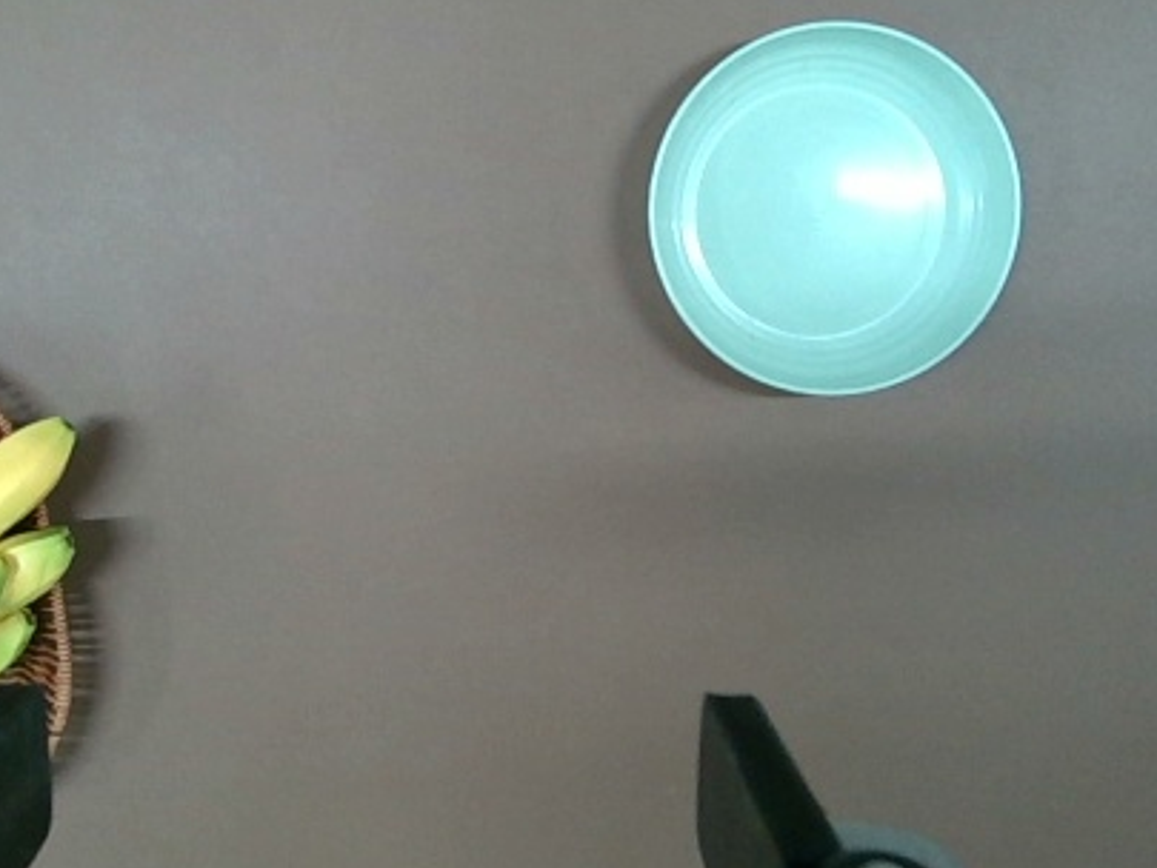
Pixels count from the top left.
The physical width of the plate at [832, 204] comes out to 19.8 cm.
